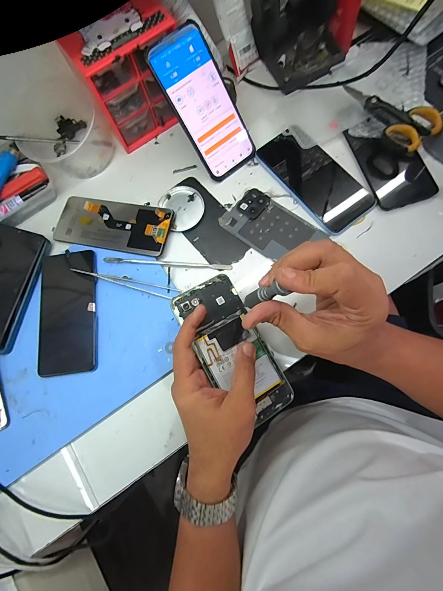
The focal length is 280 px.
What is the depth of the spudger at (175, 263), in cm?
36.5
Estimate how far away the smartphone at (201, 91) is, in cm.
36.5
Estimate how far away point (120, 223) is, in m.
0.381
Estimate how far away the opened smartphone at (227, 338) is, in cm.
30.5
